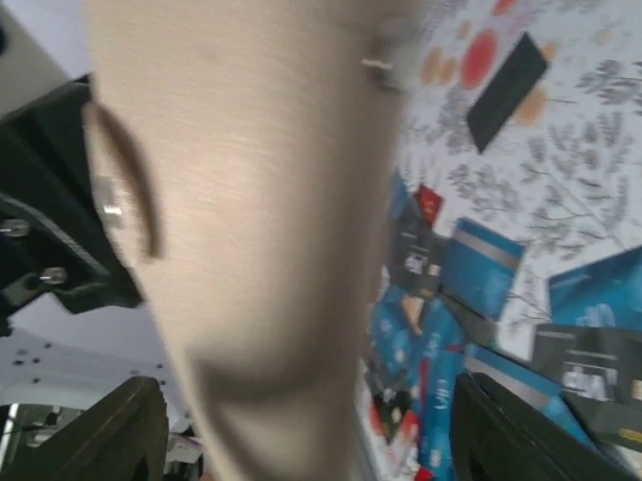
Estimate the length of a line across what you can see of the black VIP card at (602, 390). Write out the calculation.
True size ~ 5.3 cm
Edge pixels: (600, 438), (606, 329)
Apparent size = sqrt((606 - 600)**2 + (438 - 329)**2) = 109 px
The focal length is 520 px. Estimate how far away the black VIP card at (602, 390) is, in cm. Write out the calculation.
Depth = focal length * true size / apparent size = 520 * 5.3 / 109 = 25.3 cm
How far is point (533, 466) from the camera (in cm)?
6.3
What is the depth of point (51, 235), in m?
0.170
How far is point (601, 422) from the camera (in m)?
0.249
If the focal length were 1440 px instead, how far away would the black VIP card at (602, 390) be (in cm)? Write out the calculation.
Depth = focal length * true size / apparent size = 1440 * 5.3 / 109 = 70.0 cm
